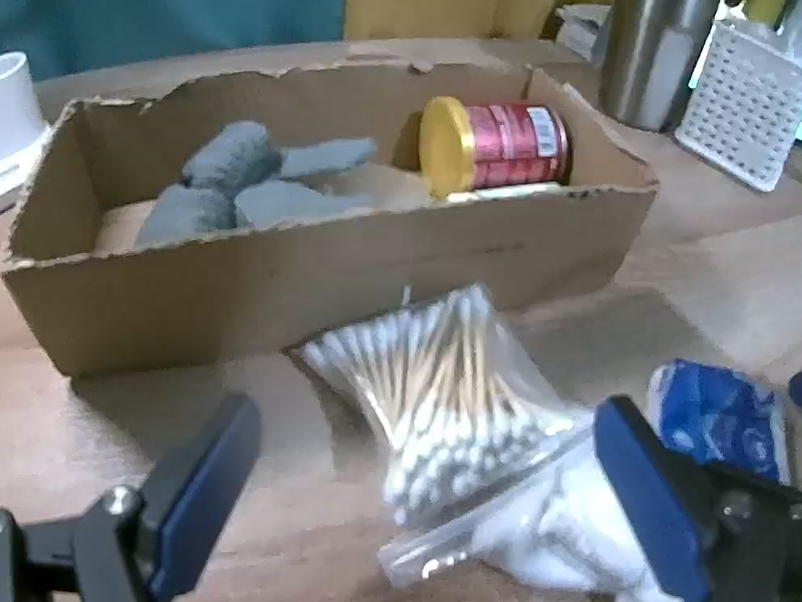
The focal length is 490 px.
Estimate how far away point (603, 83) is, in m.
0.388
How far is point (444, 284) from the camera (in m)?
0.185
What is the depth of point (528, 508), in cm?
13.1
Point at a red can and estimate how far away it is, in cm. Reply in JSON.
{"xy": [469, 145], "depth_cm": 22.3}
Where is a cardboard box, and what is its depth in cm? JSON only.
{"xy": [106, 305], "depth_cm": 13.8}
